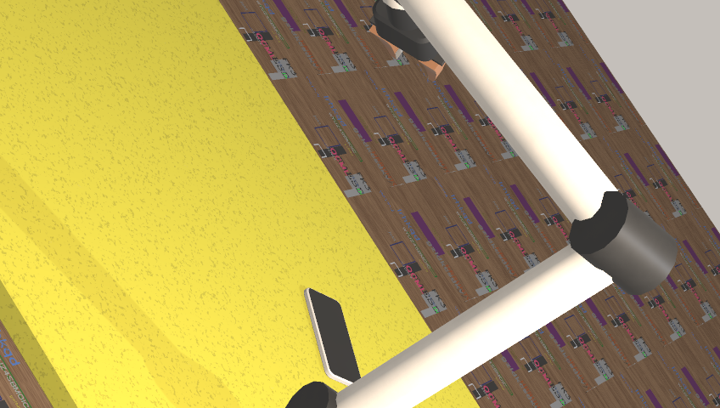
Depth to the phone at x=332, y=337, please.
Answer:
around 2.58 metres
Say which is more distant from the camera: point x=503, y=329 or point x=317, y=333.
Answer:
point x=317, y=333
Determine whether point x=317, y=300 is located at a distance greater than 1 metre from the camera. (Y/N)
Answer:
Y
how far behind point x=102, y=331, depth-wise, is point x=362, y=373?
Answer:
around 0.40 metres
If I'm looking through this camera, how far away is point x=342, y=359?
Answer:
around 2.57 metres
